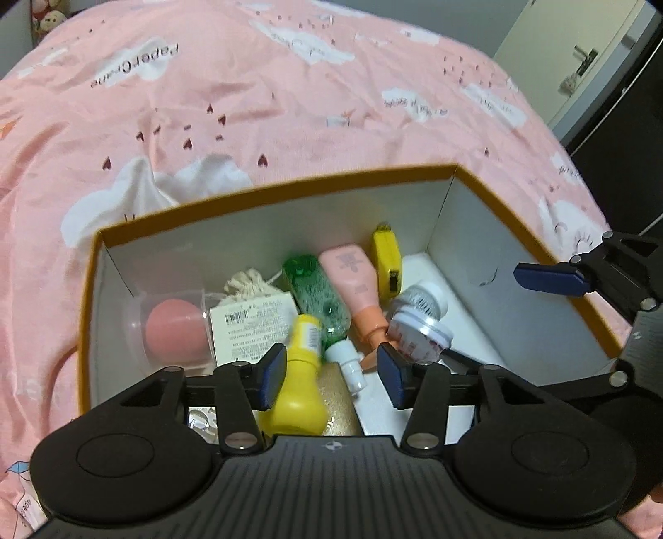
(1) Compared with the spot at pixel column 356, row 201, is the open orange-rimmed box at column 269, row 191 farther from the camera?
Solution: No.
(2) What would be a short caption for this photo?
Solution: Gripper above a box of small items
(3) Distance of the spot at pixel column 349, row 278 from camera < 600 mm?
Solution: Yes.
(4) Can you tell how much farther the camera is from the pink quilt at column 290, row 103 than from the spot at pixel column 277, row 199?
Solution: Compared with the spot at pixel column 277, row 199, the pink quilt at column 290, row 103 is farther from the lens by 186 mm.
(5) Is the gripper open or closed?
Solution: Open
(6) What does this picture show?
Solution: A black gripper is over an open white box with a golden-brown rim, which holds small bottles and other assorted items and sits on pink printed bedding.
